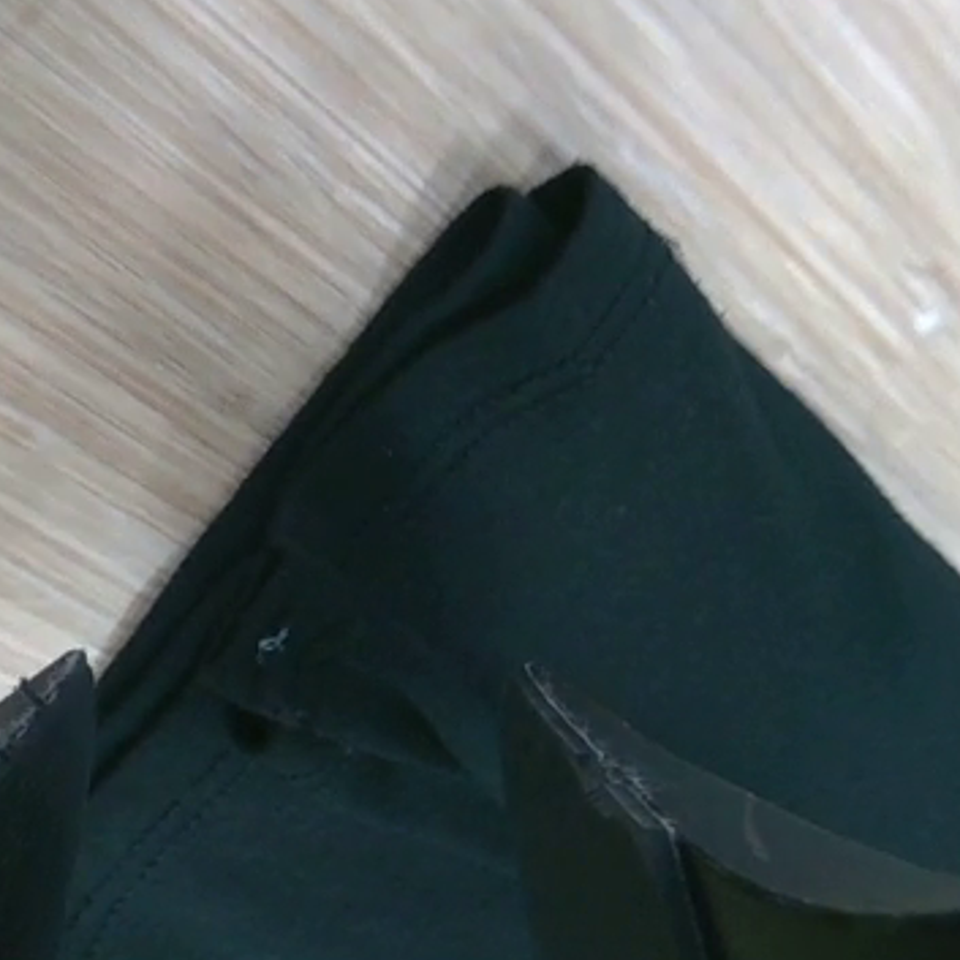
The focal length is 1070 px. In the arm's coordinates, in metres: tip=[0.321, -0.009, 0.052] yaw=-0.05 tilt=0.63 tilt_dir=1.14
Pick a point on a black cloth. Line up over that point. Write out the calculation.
Black cloth: pixel (547, 469)
Where the gripper would land: (252, 597)
Offset right in the picture: about 0.052 m
Offset up in the picture: about 0.021 m
Picture right, in the arm's axes = (cos(yaw), sin(yaw)) = (cos(-0.05), sin(-0.05)) = (0.999, -0.050)
Picture up, in the arm's axes = (-sin(yaw), cos(yaw)) = (0.050, 0.999)
Move = offset right * picture right + offset up * picture up = 0.052 * (0.999, -0.050) + 0.021 * (0.050, 0.999) = (0.053, 0.018) m
Target = tip + move = (0.321, -0.009) + (0.053, 0.018) = (0.374, 0.009) m
Length of the move = sqrt(0.053^2 + 0.018^2) = 0.056 m
Lined up to begin with (within 0.02 m)? 0.056 >= 0.02, so no
